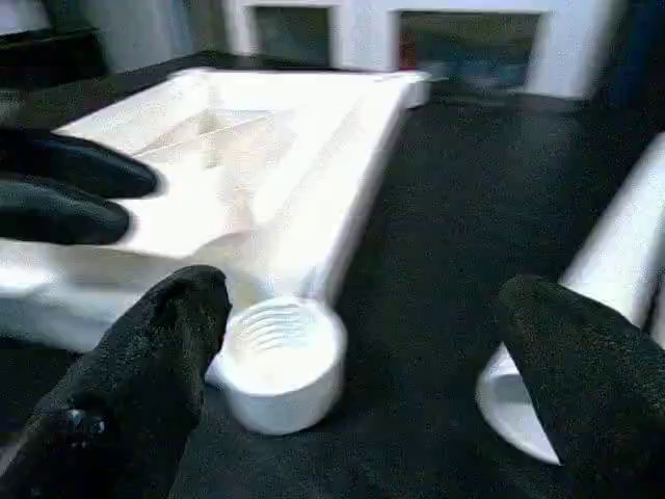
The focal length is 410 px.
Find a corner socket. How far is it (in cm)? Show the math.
Position in the image: (280, 358)
Edge pixels: (253, 430), (310, 299)
Size in the image = sqrt((310 - 253)^2 + (430 - 299)^2) = 143 px
True size: about 7.7 cm
Distance = focal length * true size / size in the image = 410 * 7.7 / 143 = 22.1 cm
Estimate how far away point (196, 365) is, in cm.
8.2
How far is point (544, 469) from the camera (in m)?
0.197
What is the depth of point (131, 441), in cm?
6.1
